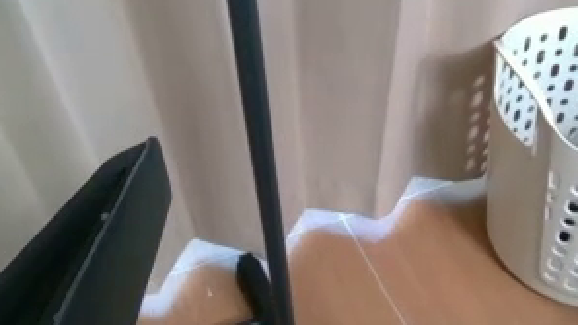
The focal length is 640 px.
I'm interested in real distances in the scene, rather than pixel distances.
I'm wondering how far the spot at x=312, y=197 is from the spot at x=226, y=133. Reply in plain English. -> distance from the spot at x=226, y=133 to the spot at x=312, y=197 is roughly 27.2 cm
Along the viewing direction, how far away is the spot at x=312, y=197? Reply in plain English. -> From the viewpoint of this photo, the spot at x=312, y=197 is 105.1 cm away.
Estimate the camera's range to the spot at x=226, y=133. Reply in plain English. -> The estimated depth of the spot at x=226, y=133 from the camera is 82.5 cm.
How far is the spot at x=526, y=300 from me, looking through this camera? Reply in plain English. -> The estimated depth of the spot at x=526, y=300 from the camera is 93.8 cm.
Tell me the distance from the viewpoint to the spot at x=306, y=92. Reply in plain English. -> The camera is separated from the spot at x=306, y=92 by 90.6 cm.
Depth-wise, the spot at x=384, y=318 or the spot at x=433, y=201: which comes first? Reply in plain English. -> Measured from the camera, the closer of the spot at x=384, y=318 and the spot at x=433, y=201 is the spot at x=384, y=318.
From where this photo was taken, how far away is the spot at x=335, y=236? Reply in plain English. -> The distance between the lens and the spot at x=335, y=236 is 106.3 cm.
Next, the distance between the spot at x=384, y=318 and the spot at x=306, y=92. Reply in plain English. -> The estimated distance from the spot at x=306, y=92 to the spot at x=384, y=318 is 35.4 cm.
